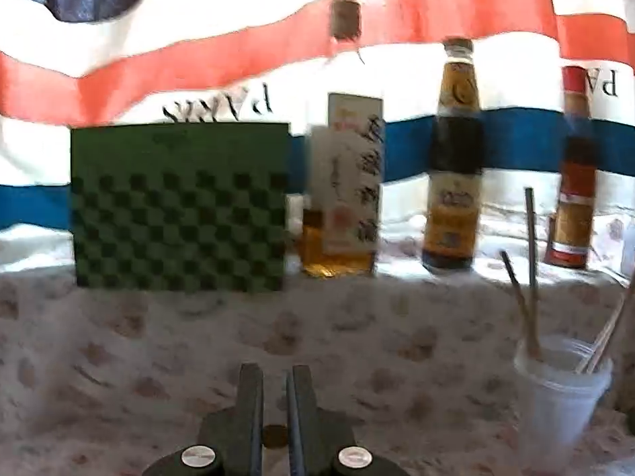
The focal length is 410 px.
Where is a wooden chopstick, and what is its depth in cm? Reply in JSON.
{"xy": [532, 269], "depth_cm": 28.1}
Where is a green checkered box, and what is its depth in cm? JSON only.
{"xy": [181, 208], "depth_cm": 30.7}
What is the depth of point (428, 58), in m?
0.366
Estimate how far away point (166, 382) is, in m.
0.357
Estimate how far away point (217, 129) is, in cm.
29.2
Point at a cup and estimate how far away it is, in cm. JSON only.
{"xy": [559, 404], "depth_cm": 26.3}
